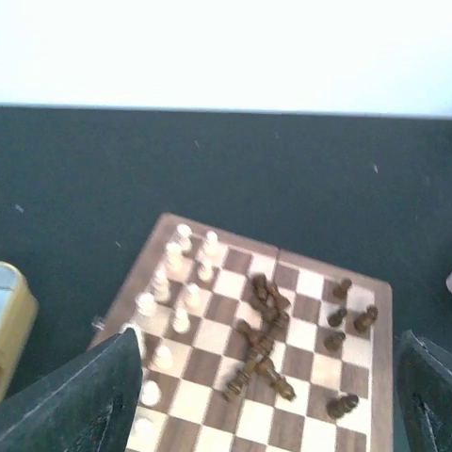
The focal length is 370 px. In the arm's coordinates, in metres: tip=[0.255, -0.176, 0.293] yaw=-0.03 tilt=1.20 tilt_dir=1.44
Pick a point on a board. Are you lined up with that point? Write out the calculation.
Board: at (194, 419)
Spot straight below the gripper: below the image
Offset right in the image ≈ -0.003 m
Offset up in the image ≈ 0.049 m
Image right, in the arm's axes = (cos(yaw), sin(yaw)) = (cos(-0.03), sin(-0.03)) = (1.000, -0.030)
Image up, in the arm's axes = (-sin(yaw), cos(yaw)) = (0.030, 1.000)
Move = offset right · image right + offset up · image up = -0.003 · (1.000, -0.030) + 0.049 · (0.030, 1.000) = (-0.002, 0.049) m
Goal = tip + move = (0.255, -0.176) + (-0.002, 0.049) = (0.253, -0.127) m
Distance to move = √((-0.002)² + 0.049²) = 0.049 m
Lined up (within 0.02 m)? 0.049 ≥ 0.02, so no
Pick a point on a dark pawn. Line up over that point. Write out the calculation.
Dark pawn: at (343, 405)
Spot straight below the gripper: below the image
Offset right in the image ≈ 0.125 m
Offset up in the image ≈ 0.067 m
Image right, in the arm's axes = (cos(yaw), sin(yaw)) = (cos(-0.03), sin(-0.03)) = (1.000, -0.030)
Image up, in the arm's axes = (-sin(yaw), cos(yaw)) = (0.030, 1.000)
Move = offset right · image right + offset up · image up = 0.125 · (1.000, -0.030) + 0.067 · (0.030, 1.000) = (0.127, 0.063) m
Goal = tip + move = (0.255, -0.176) + (0.127, 0.063) = (0.382, -0.113) m
Distance to move = √(0.127² + 0.063²) = 0.142 m
Lined up already (within 0.02 m)? 0.142 ≥ 0.02, so no
